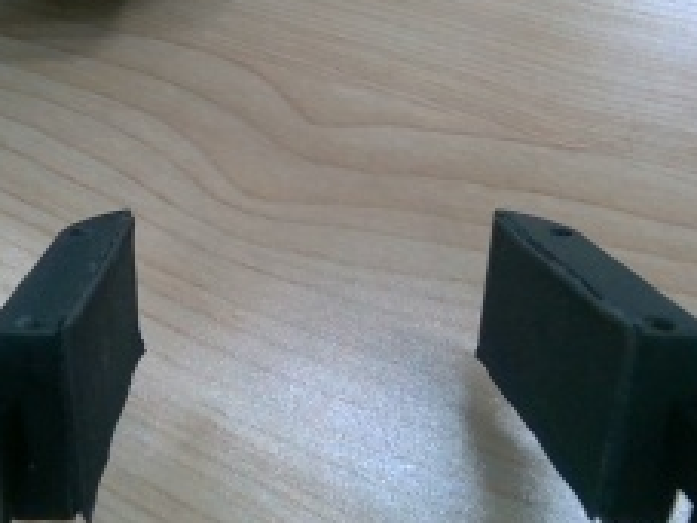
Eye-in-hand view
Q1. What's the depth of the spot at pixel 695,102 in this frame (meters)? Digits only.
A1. 0.158

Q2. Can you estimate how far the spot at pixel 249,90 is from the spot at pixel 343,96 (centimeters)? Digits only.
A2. 2.4

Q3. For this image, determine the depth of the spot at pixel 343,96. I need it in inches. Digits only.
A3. 6.4

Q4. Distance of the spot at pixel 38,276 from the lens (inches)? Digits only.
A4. 3.0

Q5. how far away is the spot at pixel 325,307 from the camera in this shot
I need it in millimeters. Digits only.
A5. 133

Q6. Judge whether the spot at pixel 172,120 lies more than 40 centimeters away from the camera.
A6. Nope

